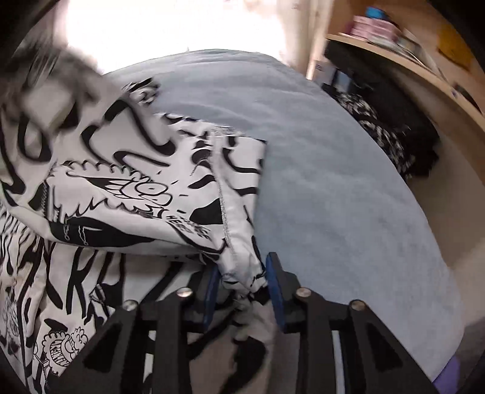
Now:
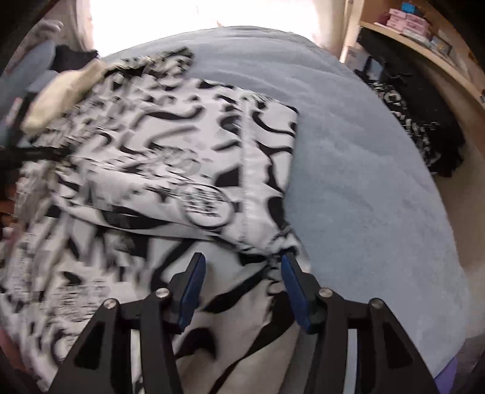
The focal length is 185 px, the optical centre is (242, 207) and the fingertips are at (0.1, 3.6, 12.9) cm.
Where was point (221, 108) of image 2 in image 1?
[192, 144]
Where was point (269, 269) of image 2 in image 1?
[236, 312]
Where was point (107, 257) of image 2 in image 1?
[87, 307]
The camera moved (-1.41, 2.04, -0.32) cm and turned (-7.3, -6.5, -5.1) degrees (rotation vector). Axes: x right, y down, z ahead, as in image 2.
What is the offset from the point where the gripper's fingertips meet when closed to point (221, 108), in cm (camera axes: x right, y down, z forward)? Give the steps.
In image 1: (192, 144)
Lens distortion: too large to triangulate
Depth ≈ 24.4 cm
Right of the camera ≈ -3.2 cm
Down from the camera ≈ -14.7 cm
From the fingertips = (right, down, depth) − fingertips = (-3.2, -14.7, 24.4) − (0.1, 3.6, 12.9) = (-3.3, -18.3, 11.5) cm
Between the fingers? no
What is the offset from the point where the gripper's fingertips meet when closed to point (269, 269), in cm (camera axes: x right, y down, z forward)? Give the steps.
In image 1: (236, 312)
Lens distortion: too large to triangulate
Depth ≈ 13.4 cm
Right of the camera ≈ 2.1 cm
Down from the camera ≈ 4.7 cm
From the fingertips = (right, down, depth) − fingertips = (2.1, 4.7, 13.4) − (0.1, 3.6, 12.9) = (2.0, 1.1, 0.5) cm
Between the fingers? maybe
